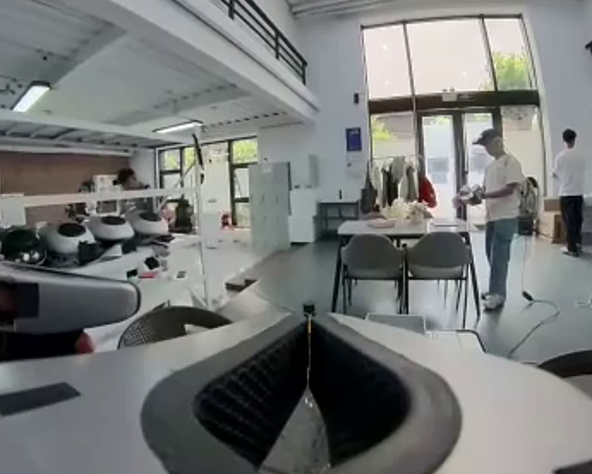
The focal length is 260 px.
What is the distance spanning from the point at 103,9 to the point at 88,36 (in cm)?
87.5

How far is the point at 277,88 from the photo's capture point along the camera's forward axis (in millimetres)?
3239

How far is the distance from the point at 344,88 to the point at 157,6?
3.958 m

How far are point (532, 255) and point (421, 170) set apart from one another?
94.05 inches

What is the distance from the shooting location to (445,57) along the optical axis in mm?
3816

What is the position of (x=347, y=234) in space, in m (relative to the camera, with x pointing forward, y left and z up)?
(2.125, -0.423, 0.016)

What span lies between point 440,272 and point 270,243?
12.312 feet

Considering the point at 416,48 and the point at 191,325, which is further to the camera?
the point at 416,48

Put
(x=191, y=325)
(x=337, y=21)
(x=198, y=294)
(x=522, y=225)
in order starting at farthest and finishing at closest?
(x=337, y=21) > (x=522, y=225) > (x=198, y=294) > (x=191, y=325)

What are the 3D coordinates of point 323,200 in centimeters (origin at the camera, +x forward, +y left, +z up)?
(509.1, -54.4, 72.4)

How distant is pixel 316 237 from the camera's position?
4986 mm

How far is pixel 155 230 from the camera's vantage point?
1.888 meters

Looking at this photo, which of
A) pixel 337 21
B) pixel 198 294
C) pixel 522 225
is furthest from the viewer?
pixel 337 21

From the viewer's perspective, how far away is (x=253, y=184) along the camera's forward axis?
515.5cm

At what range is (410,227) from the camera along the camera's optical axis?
7.055 feet

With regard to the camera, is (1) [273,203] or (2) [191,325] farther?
(1) [273,203]

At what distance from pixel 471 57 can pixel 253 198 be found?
5.234 meters

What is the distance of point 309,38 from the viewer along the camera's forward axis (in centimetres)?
452.2

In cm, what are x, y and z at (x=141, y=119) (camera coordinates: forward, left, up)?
(410.6, 289.3, 205.6)

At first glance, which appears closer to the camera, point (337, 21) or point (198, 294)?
point (198, 294)

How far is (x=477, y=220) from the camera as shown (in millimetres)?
4330

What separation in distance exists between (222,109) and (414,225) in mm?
4101

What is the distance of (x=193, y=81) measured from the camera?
10.056 ft
